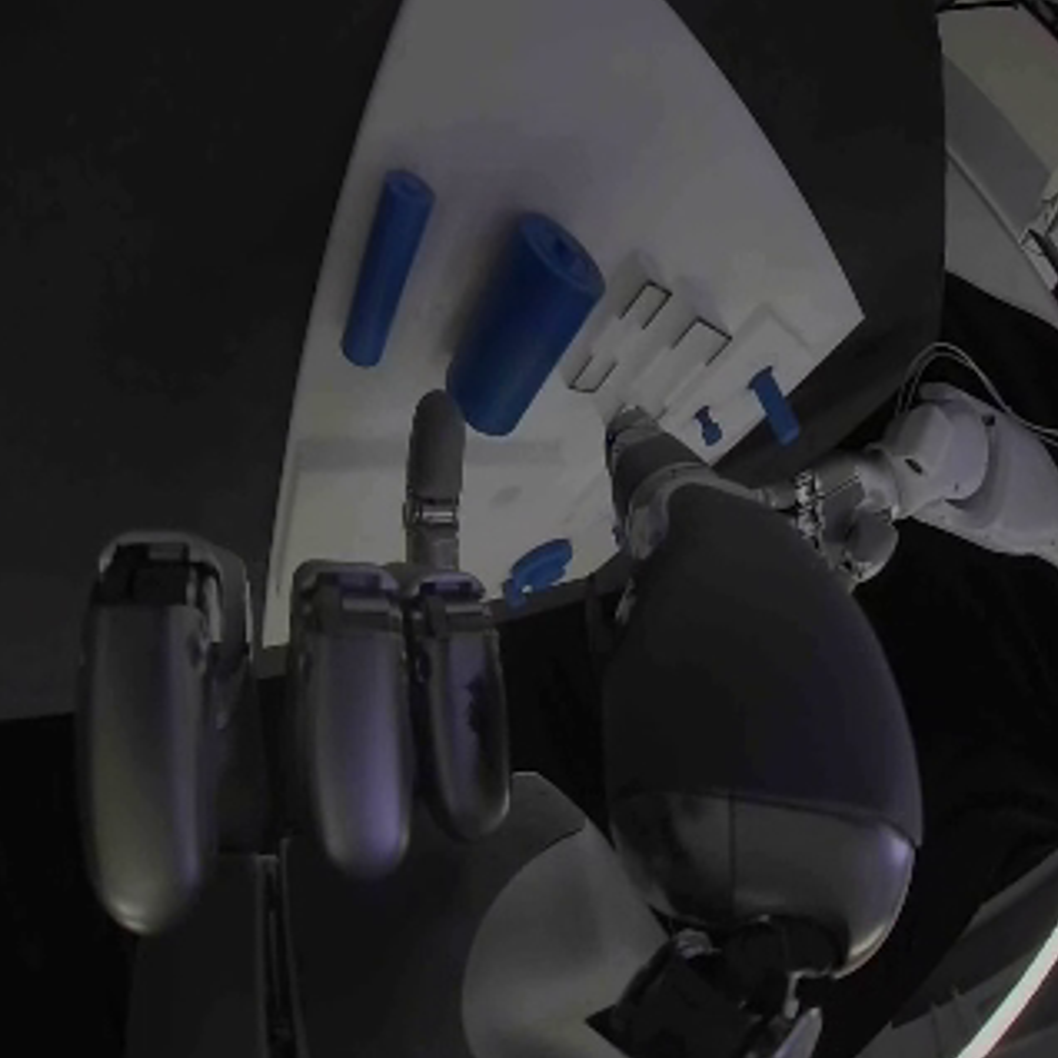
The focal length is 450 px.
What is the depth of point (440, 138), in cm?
8.8
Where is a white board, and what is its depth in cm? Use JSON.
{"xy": [550, 21], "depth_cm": 7.3}
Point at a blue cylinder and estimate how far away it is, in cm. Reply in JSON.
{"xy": [404, 204], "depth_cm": 8.9}
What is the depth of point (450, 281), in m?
0.124
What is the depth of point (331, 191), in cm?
9.1
